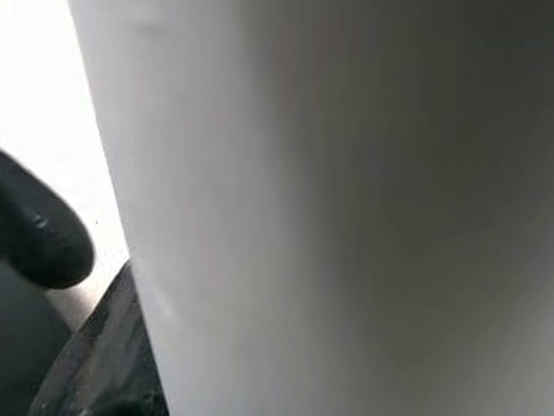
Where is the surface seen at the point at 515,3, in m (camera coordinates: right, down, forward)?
(0.019, -0.016, 0.045)

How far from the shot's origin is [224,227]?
59mm

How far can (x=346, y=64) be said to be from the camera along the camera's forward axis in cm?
4.8

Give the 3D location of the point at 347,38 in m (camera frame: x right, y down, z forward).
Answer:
(0.006, -0.014, 0.048)

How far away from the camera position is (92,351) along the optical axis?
63 millimetres

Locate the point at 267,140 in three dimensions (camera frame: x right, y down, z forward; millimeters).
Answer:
(-1, -6, 53)

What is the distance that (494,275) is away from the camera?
0.055 metres

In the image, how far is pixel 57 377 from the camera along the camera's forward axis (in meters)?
0.062

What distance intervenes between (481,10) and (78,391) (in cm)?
5.3

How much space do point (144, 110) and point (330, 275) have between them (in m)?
0.025

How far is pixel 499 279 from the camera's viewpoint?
2.18 inches

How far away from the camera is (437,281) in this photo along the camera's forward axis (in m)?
0.056

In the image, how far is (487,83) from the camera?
0.156 feet

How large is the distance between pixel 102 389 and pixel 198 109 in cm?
3.0

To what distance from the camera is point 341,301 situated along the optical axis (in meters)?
0.058
